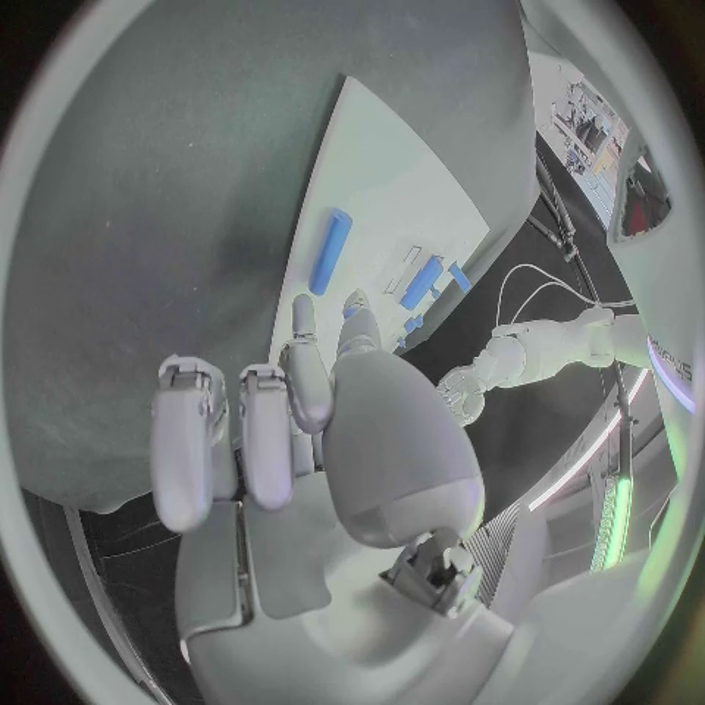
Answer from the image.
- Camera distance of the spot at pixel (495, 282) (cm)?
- 59.0 cm
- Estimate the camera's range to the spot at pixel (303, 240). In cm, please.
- 11.6 cm
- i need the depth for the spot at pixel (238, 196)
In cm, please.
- 7.5 cm
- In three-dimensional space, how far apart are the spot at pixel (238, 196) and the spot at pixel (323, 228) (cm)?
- 5.7 cm
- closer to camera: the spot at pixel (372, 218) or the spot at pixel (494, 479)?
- the spot at pixel (372, 218)
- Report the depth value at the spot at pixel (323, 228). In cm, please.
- 11.8 cm
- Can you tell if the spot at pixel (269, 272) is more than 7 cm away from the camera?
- yep
